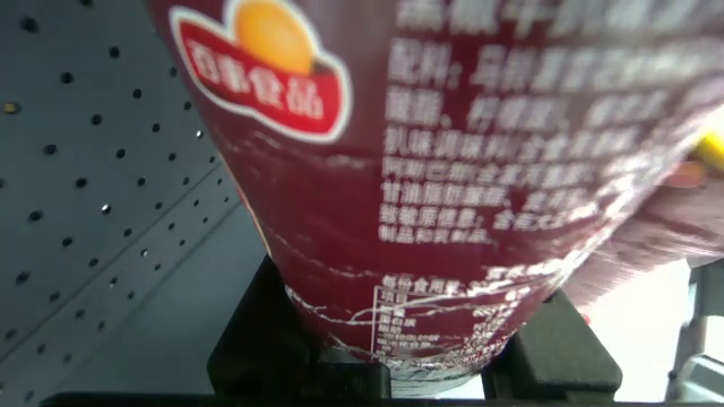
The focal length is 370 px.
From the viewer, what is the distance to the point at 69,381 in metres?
0.24

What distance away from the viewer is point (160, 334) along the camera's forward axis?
289mm

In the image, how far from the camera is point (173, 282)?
0.30 metres
